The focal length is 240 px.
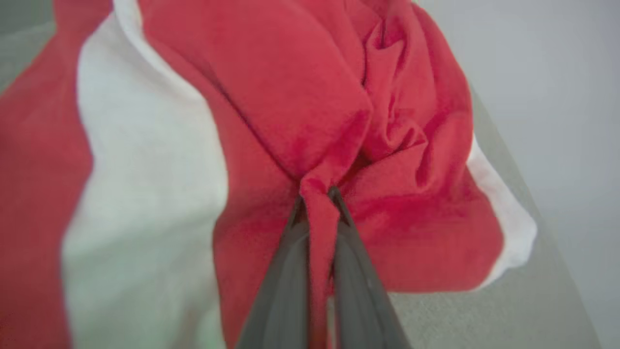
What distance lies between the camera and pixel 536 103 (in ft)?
1.039

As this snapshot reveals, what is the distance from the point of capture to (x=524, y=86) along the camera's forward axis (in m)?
0.318

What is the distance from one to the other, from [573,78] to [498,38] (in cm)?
10.5

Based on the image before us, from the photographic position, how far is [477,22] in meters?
0.315

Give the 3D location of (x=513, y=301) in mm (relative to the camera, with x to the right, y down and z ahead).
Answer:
(174, 101, 199)

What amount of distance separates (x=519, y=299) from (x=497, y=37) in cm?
32.7

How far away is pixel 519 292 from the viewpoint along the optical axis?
202 mm

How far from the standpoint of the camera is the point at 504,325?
0.618 feet

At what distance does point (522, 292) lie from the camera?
20.2 centimetres

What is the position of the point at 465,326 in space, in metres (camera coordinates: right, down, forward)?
(0.108, 0.102, 0.165)

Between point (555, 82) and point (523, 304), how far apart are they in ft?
0.951

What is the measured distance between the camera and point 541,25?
28.0cm

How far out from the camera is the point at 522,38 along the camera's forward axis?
29.4 cm

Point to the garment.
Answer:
[310, 121]

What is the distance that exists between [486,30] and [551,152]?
198mm
